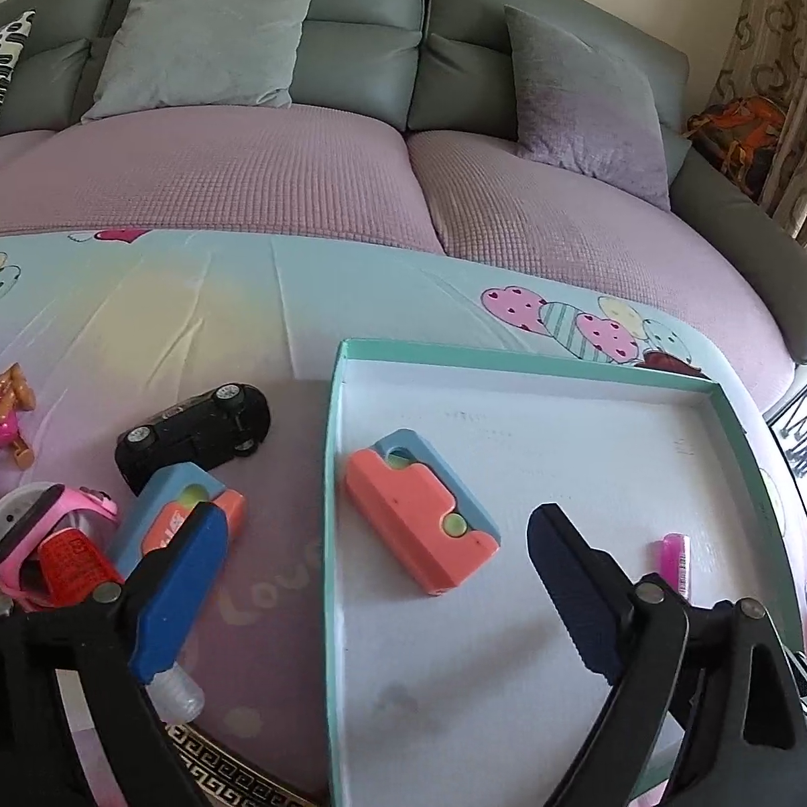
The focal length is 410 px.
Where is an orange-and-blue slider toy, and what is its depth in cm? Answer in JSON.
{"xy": [422, 517], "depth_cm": 15.7}
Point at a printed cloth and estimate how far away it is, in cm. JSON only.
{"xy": [109, 312], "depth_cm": 22.2}
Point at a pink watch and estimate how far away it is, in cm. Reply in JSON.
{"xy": [55, 519], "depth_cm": 11.3}
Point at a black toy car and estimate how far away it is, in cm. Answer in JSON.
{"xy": [196, 432], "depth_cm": 16.4}
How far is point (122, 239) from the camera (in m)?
0.273
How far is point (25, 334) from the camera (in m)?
0.197
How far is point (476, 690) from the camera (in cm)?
13.4
